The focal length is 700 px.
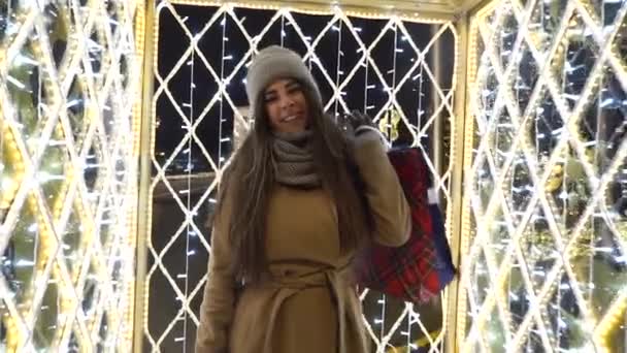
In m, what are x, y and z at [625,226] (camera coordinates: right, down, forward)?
(0.54, 0.09, 1.21)

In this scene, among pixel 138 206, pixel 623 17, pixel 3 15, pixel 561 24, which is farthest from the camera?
pixel 138 206

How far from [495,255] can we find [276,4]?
0.89m

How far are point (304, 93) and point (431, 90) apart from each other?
0.92 metres

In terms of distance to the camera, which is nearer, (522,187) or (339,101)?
(522,187)

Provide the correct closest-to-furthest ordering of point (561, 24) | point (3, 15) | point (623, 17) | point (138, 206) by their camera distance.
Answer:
point (3, 15) → point (623, 17) → point (561, 24) → point (138, 206)

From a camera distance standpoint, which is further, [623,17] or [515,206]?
[515,206]

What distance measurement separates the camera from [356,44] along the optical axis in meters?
2.00

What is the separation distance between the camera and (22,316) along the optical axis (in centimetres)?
115

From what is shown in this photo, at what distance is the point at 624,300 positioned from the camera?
3.96ft

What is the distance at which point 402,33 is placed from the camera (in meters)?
2.02

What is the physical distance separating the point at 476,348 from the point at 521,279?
355mm

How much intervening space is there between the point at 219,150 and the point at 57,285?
2.23 ft

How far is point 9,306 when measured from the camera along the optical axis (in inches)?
43.1

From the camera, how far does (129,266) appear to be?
188cm

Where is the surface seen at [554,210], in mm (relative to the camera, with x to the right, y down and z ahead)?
(503, 70, 1471)

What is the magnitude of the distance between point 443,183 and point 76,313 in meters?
1.07

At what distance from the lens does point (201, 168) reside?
1.93 metres

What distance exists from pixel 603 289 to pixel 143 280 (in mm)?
1175

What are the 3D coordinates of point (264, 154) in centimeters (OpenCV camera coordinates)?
(-8, -4, 117)

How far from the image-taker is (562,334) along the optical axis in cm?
144

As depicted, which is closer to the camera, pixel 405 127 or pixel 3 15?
pixel 3 15

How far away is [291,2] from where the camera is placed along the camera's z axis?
6.38ft
